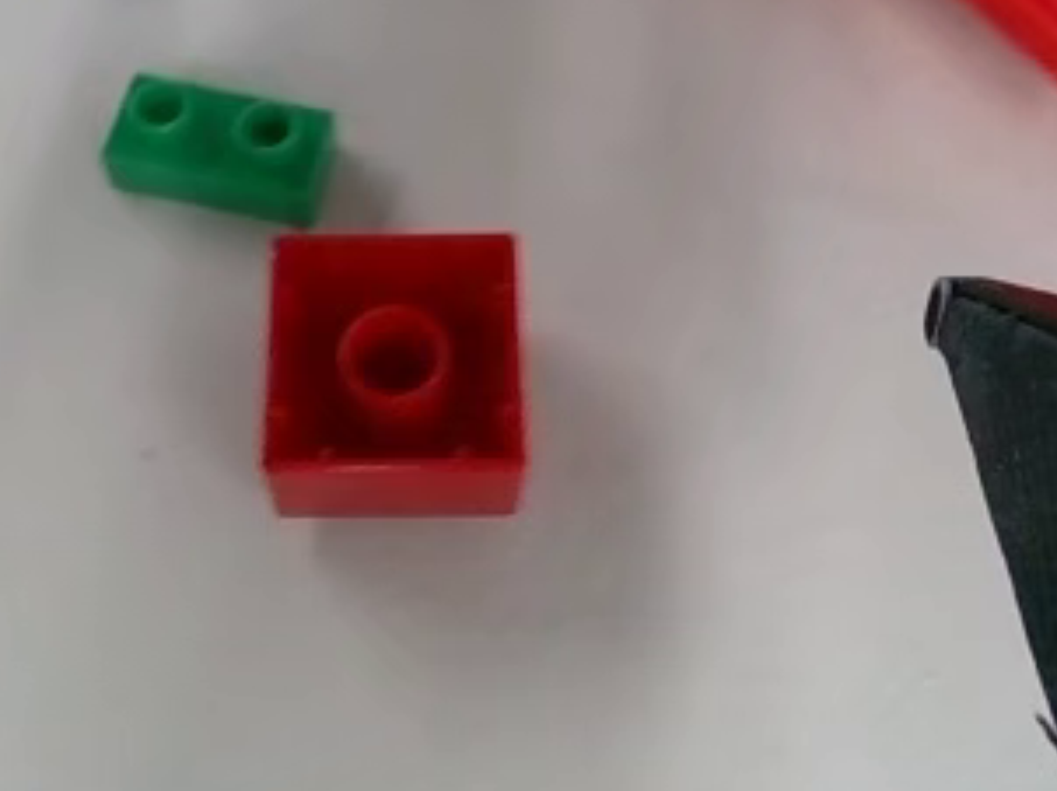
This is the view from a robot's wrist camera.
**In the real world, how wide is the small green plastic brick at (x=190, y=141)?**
1.7 cm

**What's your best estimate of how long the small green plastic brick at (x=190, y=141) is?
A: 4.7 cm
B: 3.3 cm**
B

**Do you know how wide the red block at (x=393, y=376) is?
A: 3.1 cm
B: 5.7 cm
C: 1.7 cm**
A

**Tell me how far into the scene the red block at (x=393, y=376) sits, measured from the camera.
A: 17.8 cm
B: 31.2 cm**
A

